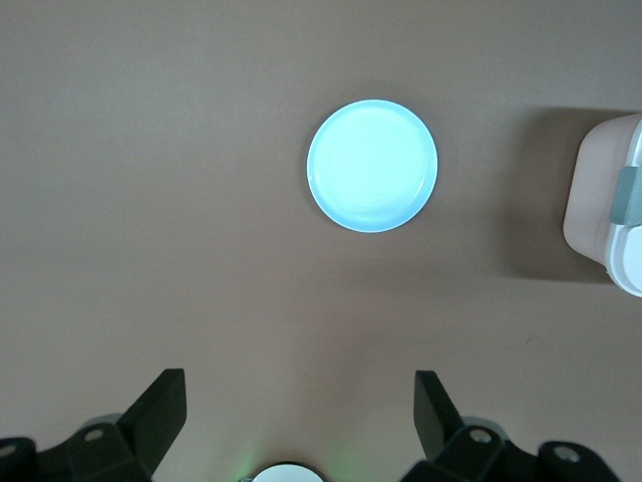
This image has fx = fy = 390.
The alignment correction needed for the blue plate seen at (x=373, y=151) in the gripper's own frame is 8.1 cm right and 16.2 cm up.
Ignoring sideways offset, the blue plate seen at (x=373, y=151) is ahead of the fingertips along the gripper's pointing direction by 41.1 cm.
